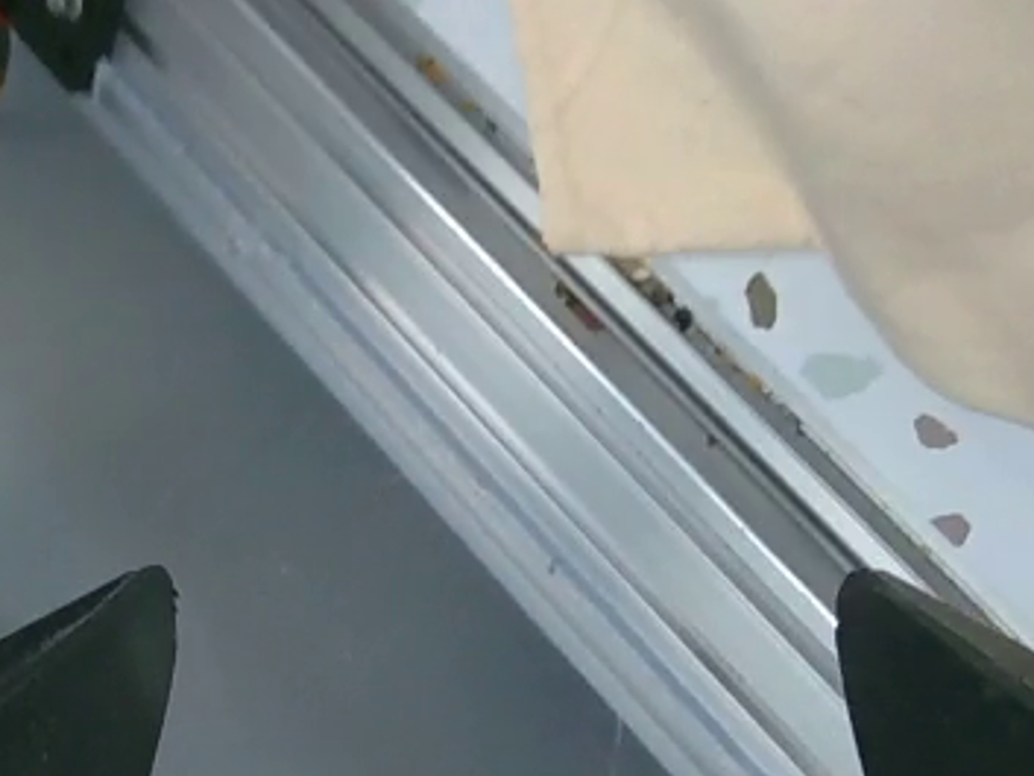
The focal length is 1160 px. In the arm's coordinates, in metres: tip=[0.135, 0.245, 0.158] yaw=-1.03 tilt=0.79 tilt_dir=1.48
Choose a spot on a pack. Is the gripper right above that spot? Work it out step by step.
Pack: at (962, 30)
Going straight down, the gripper lands at: (938, 313)
Gap right in the picture ≈ 0.019 m
Gap up in the picture ≈ 0.065 m
Picture right, in the arm's axes = (cos(yaw), sin(yaw)) = (cos(-1.03), sin(-1.03)) = (0.515, -0.857)
Picture up, in the arm's axes = (-sin(yaw), cos(yaw)) = (0.857, 0.515)
Move = gap right · picture right + gap up · picture up = 0.019 · (0.515, -0.857) + 0.065 · (0.857, 0.515) = (0.065, 0.017) m
Target = tip + move = (0.135, 0.245) + (0.065, 0.017) = (0.200, 0.262) m
Distance to move = √(0.065² + 0.017²) = 0.067 m
Lined up (within 0.02 m)? 0.067 ≥ 0.02, so no
